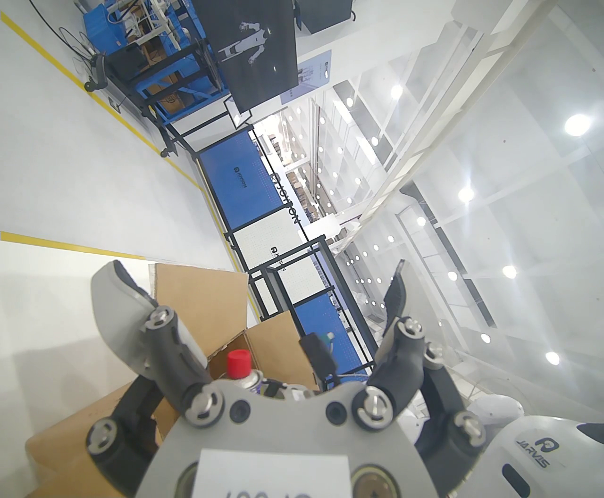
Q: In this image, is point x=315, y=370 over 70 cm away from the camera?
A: Nope
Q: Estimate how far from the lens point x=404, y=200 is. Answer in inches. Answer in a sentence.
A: Looking through the camera, point x=404, y=200 is about 252.0 in away.
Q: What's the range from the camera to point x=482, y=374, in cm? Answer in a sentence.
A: The depth of point x=482, y=374 is 539.4 cm.
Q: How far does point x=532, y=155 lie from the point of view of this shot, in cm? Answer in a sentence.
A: The estimated depth of point x=532, y=155 from the camera is 371.0 cm.
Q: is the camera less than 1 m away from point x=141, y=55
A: Nope
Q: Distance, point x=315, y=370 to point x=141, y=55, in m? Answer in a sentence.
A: As the crow flies, point x=315, y=370 to point x=141, y=55 is 2.872 m.
